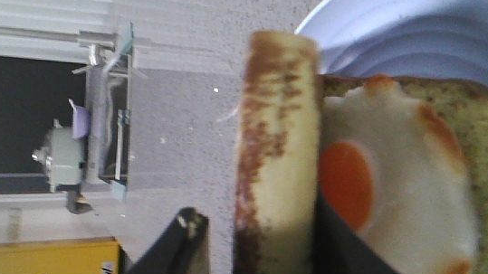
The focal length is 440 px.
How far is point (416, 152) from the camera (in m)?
0.156
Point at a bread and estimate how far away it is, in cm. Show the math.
Position in the image: (277, 143)
Edges: (237, 186), (315, 191)
Size in the image = sqrt((315 - 237)^2 + (191 - 186)^2) = 78 px
True size ≈ 1.8 cm
Distance from the camera = focal length * true size / size in the image = 440 * 1.8 / 78 = 10.2 cm
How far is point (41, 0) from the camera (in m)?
1.282
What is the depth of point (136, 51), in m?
0.876
